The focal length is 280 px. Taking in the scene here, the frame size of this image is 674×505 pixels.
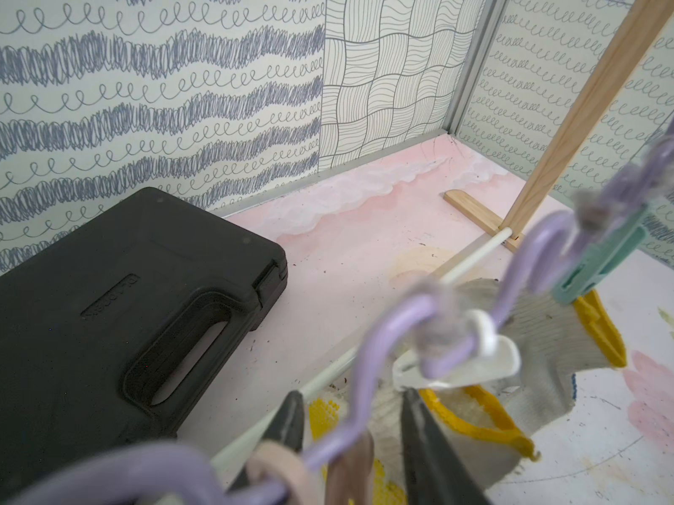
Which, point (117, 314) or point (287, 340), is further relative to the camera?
point (287, 340)

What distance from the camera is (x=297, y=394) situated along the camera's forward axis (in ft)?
0.305

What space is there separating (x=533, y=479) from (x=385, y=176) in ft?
1.355

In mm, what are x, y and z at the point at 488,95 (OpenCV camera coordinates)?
(337, -328, 605)

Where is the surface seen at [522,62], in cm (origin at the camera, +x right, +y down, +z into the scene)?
(36.6, -35.2, 53.1)

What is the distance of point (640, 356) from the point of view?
1.034 feet

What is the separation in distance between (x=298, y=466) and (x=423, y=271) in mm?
325

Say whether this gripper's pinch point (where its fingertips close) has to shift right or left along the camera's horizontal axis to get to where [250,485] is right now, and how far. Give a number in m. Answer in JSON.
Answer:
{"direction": "left", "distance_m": 0.023}

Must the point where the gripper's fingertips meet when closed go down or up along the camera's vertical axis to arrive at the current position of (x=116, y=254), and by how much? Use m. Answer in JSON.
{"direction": "up", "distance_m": 0.047}

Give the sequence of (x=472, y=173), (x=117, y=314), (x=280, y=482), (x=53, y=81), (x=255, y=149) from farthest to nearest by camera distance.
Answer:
(x=472, y=173), (x=255, y=149), (x=53, y=81), (x=117, y=314), (x=280, y=482)

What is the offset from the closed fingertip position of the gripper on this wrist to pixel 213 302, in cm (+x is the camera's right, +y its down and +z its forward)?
(-11.6, -0.6, 16.8)

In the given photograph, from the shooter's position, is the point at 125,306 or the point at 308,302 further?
the point at 308,302

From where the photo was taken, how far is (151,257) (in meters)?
0.266

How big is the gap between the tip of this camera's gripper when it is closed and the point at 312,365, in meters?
0.196

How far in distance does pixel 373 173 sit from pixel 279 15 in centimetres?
25.5

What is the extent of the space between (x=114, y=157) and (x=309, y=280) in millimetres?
241

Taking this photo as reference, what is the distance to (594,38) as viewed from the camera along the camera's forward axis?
1.440ft

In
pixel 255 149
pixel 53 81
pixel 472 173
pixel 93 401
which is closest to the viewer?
pixel 93 401

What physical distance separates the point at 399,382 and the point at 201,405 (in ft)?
0.706

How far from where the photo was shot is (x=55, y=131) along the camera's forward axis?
0.893 ft

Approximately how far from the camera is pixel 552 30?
0.477 m

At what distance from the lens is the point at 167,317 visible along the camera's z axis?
234 mm

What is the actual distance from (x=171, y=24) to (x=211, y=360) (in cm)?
29.3

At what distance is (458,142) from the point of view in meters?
0.609

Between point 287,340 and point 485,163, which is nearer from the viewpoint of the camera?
point 287,340

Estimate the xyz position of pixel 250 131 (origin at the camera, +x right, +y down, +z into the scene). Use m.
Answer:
(-0.117, -0.154, 0.387)

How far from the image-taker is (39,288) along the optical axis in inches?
9.36
